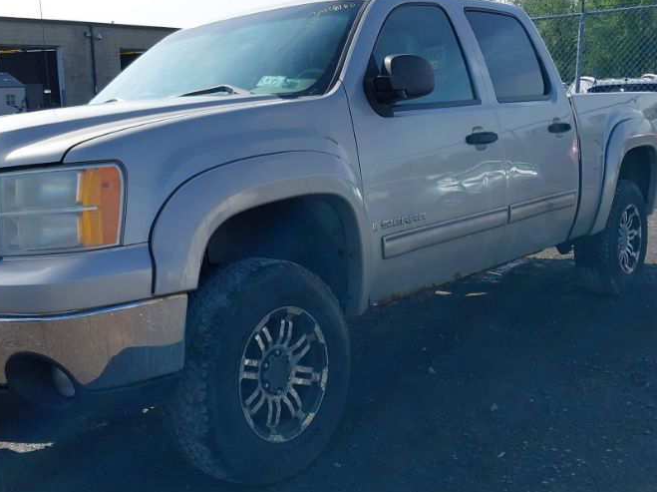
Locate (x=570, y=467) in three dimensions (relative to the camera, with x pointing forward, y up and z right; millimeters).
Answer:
(3731, -911, 992)

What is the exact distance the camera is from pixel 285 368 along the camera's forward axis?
353 cm

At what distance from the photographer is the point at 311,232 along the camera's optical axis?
4038 millimetres

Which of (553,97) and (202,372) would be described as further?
(553,97)

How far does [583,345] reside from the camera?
540cm

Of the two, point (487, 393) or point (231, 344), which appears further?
point (487, 393)

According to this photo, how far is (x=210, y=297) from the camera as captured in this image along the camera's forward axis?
10.6 ft

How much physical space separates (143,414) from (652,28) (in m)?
26.4

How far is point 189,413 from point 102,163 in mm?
945

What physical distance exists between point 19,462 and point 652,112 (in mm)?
5184

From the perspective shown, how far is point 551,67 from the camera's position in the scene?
5703 mm

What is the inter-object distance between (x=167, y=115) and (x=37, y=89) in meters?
37.3

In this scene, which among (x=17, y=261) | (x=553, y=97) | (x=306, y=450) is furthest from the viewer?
(x=553, y=97)

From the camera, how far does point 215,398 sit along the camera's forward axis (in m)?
3.15

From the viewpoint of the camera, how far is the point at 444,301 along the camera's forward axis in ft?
21.6

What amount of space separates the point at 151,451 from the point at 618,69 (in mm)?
27661

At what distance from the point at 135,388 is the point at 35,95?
38.2 m

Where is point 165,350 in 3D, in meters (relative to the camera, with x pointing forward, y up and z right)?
(3.02, -0.36, -0.56)

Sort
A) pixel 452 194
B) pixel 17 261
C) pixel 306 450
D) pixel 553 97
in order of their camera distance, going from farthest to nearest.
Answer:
1. pixel 553 97
2. pixel 452 194
3. pixel 306 450
4. pixel 17 261

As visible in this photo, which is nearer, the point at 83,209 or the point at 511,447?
the point at 83,209

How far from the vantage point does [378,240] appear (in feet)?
13.2

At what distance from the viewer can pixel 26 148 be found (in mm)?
3018

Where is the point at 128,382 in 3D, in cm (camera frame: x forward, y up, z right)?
(296, -46, -68)
